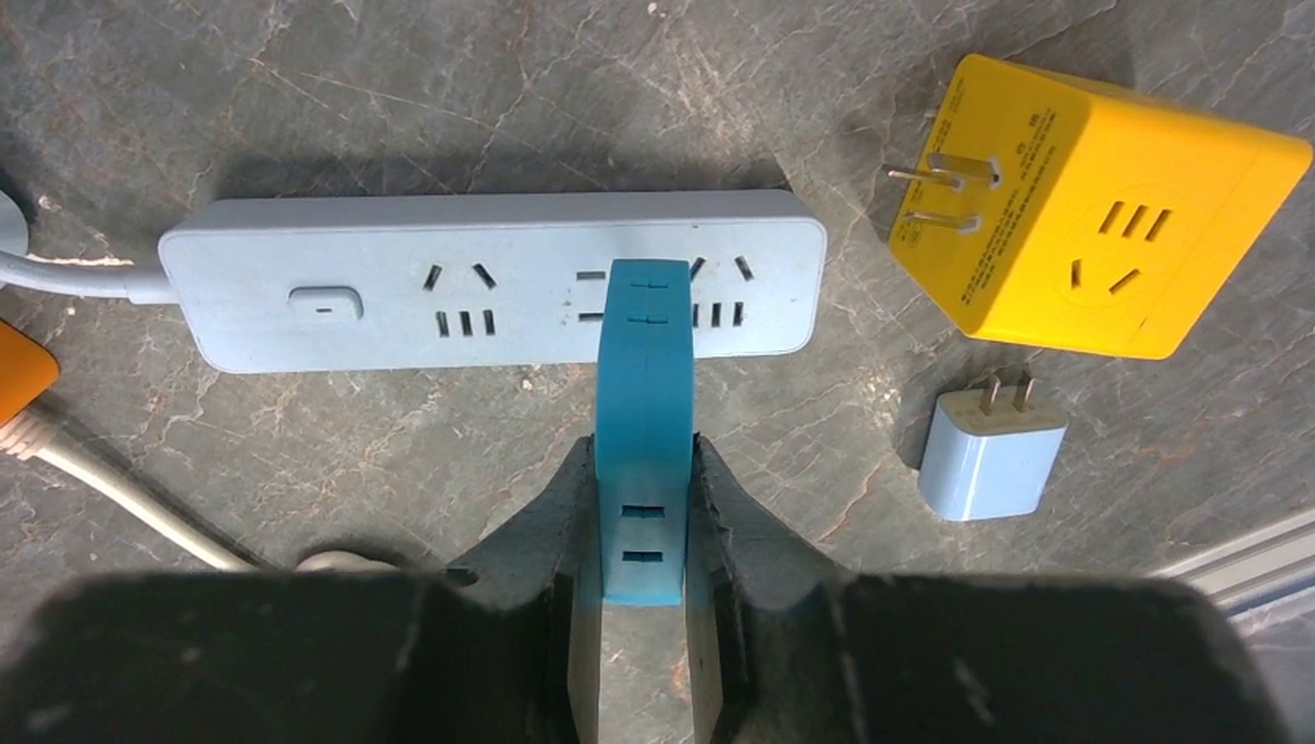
<question>If the image were rotated 180 degrees in its own plane, which side of the plug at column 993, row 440 would the white power strip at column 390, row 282 be on, right or left?</question>
<answer>Right.</answer>
<question>Pulling a string tight with the plug as the anchor and the white power strip as the far end, which way does it stretch in the image, left or right?</question>
<answer>Left.</answer>
